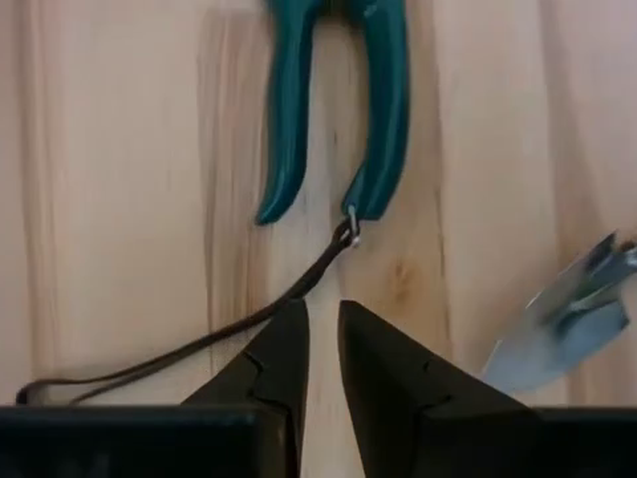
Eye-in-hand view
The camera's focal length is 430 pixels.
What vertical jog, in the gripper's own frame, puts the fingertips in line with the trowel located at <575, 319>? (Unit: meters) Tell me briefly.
You'd move 0.035 meters down.
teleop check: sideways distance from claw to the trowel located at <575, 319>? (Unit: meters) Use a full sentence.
I need to move sideways to line up with the trowel located at <575, 319>, and the move is 0.110 meters to the right.
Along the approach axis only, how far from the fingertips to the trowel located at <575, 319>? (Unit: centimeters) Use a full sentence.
The axial distance from the jaws to the trowel located at <575, 319> is 5.9 centimeters.
